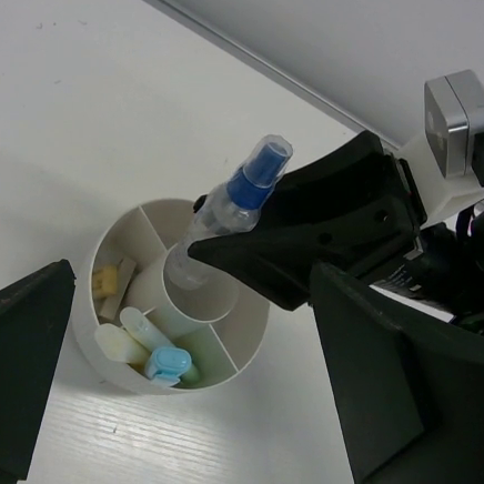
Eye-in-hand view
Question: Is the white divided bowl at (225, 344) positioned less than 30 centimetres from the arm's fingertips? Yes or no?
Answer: Yes

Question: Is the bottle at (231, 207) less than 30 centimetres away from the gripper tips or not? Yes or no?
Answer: Yes

